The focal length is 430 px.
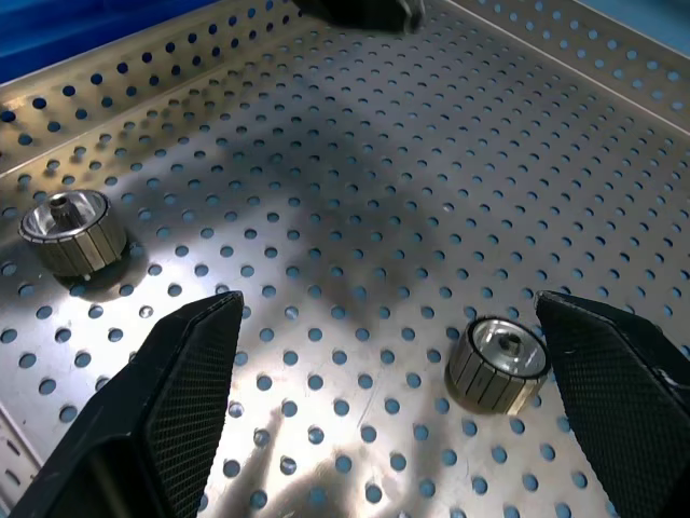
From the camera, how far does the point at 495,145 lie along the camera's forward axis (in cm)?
26.7

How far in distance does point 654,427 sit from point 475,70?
297mm

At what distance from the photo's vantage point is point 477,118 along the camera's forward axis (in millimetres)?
280

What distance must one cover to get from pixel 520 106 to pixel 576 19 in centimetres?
8.5

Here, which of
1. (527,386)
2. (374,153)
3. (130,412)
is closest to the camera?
(130,412)

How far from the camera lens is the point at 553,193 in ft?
0.82

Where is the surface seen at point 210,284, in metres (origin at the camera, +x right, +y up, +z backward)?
(-0.060, -0.011, -0.196)

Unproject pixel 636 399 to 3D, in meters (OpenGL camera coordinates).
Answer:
(0.049, -0.023, -0.069)

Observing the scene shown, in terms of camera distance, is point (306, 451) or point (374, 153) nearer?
point (306, 451)

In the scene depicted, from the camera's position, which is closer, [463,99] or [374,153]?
[374,153]

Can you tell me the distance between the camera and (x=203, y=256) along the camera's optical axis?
20.3 centimetres

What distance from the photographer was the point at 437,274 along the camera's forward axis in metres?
0.21

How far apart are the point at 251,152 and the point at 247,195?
3.1cm

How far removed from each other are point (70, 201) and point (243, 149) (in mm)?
94

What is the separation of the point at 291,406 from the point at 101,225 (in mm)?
109

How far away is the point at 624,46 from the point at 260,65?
0.835 feet

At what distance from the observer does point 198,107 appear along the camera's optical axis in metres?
0.25

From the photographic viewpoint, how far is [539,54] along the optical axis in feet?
1.07

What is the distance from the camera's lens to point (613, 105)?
0.995ft

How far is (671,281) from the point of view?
0.23m

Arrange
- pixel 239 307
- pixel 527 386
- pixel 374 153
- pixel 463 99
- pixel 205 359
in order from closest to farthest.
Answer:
1. pixel 205 359
2. pixel 239 307
3. pixel 527 386
4. pixel 374 153
5. pixel 463 99

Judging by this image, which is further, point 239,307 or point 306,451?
point 306,451

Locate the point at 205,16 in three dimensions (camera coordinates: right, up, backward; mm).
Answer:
(-79, 143, -247)
